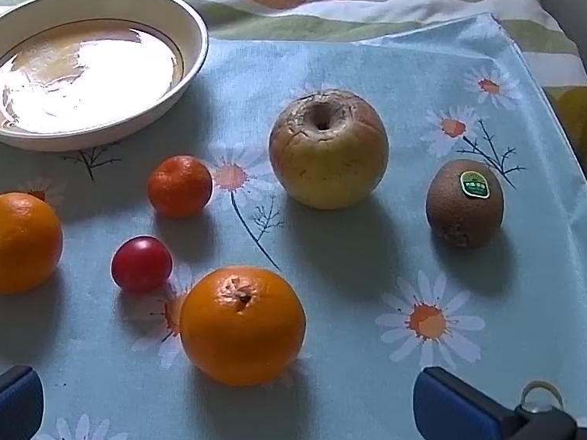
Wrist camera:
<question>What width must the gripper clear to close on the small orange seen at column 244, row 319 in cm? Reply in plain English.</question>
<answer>The physical width of the small orange seen at column 244, row 319 comes out to 6.0cm.</answer>
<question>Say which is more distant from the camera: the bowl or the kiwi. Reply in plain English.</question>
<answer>Looking at the bowl and the kiwi, the one further back is the bowl.</answer>
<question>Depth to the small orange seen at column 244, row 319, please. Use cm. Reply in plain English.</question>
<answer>The camera sees the small orange seen at column 244, row 319 at a depth of 26.7cm.</answer>
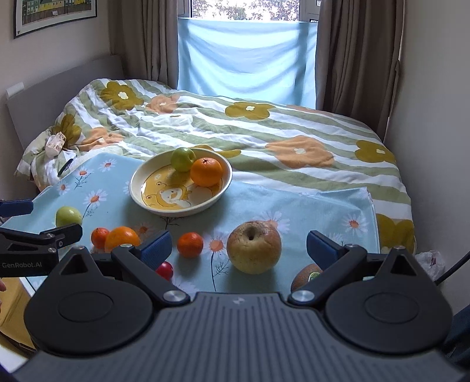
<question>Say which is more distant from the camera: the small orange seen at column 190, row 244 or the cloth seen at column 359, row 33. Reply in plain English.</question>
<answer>Looking at the small orange seen at column 190, row 244 and the cloth seen at column 359, row 33, the one further back is the cloth.</answer>
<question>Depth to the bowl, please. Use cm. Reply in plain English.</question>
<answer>The camera sees the bowl at a depth of 46.1cm.</answer>
